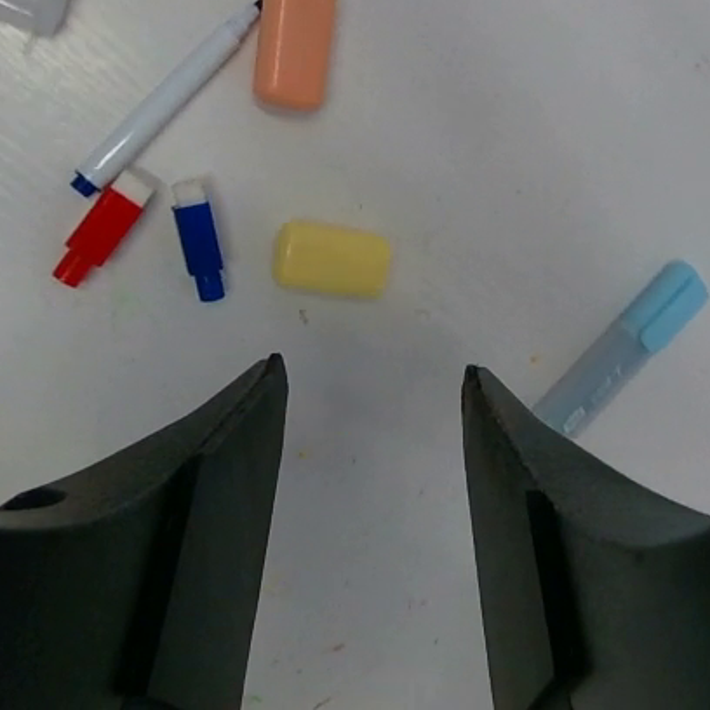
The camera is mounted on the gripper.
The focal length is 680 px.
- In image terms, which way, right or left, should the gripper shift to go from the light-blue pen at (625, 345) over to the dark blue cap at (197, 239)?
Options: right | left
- left
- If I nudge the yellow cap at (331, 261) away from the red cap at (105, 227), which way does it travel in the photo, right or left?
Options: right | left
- right
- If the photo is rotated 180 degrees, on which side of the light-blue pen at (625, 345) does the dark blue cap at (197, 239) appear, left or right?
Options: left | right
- right
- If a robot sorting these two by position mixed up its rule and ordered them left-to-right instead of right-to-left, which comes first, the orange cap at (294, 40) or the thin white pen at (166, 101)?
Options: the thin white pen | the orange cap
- the thin white pen
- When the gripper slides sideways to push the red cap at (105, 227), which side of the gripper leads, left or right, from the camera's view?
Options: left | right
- left
